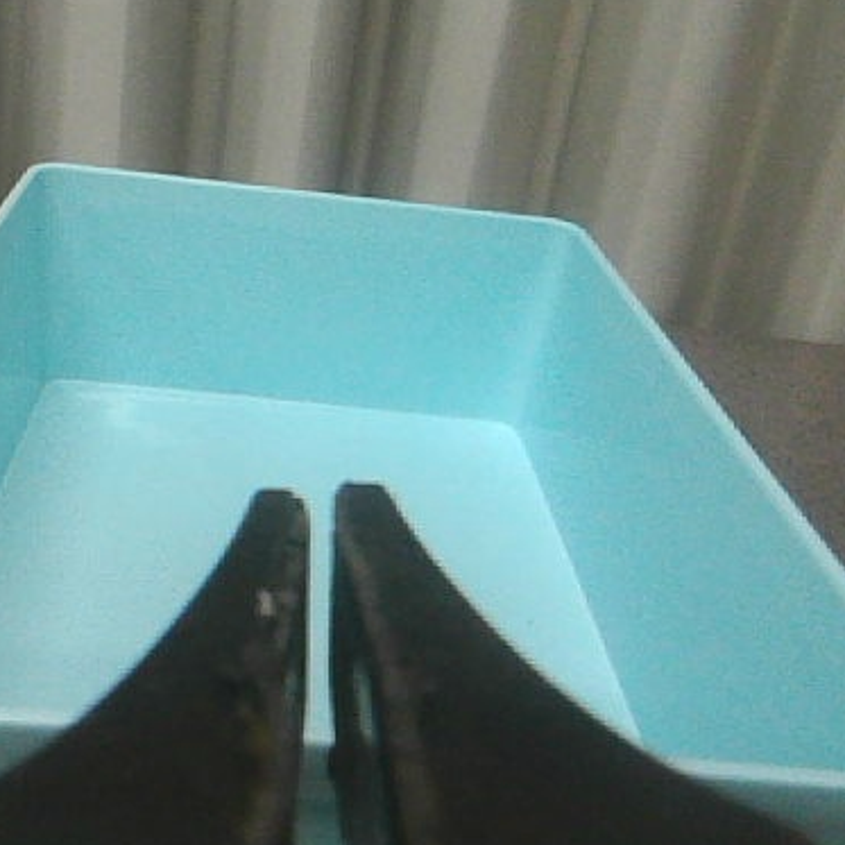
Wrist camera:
For a grab at the centre of this view, which way should the robot correct to get the box at [148, 350], left or right? left
Starting from the middle of the photo, should the arm slide right or left to touch the box at [148, 350]? left
